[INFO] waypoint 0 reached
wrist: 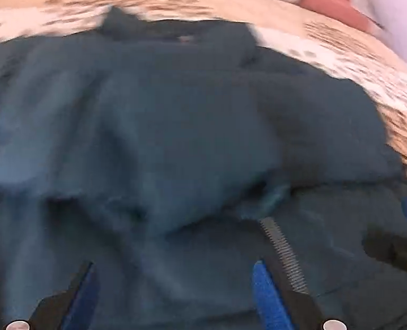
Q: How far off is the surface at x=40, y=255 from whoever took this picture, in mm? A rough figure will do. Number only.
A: 184
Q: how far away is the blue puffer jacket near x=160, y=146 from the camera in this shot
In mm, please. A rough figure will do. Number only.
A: 238
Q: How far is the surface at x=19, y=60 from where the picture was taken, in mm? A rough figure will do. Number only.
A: 251
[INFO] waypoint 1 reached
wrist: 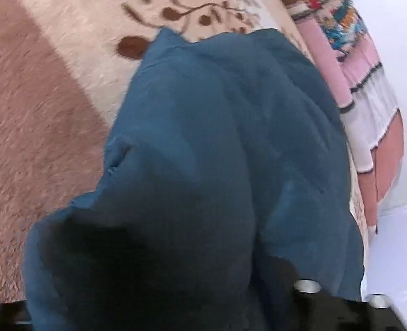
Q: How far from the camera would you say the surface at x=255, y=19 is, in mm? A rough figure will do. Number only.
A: 390
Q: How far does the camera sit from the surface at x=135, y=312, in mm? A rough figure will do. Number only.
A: 65
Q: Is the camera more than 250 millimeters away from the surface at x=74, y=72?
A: No
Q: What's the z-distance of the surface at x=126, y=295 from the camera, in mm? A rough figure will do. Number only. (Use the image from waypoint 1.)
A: 66
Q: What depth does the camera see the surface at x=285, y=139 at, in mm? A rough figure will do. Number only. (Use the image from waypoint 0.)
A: 318
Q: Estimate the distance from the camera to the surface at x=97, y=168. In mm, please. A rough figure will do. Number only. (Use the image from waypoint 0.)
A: 214
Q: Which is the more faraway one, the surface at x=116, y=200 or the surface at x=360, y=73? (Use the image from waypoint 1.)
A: surface at x=360, y=73
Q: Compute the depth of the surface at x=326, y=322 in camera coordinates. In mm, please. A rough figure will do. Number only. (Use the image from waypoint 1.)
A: 56
